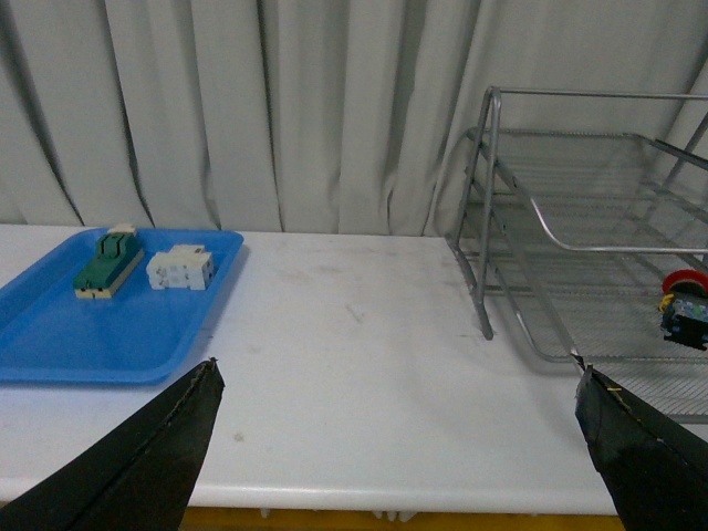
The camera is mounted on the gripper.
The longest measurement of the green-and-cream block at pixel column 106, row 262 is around 11.4cm.
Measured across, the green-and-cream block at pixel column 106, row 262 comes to 5.5cm.
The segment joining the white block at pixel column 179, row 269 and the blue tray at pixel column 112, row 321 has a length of 10.0cm.
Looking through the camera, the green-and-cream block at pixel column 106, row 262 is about 58.0cm away.
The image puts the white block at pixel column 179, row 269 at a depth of 56.6cm.
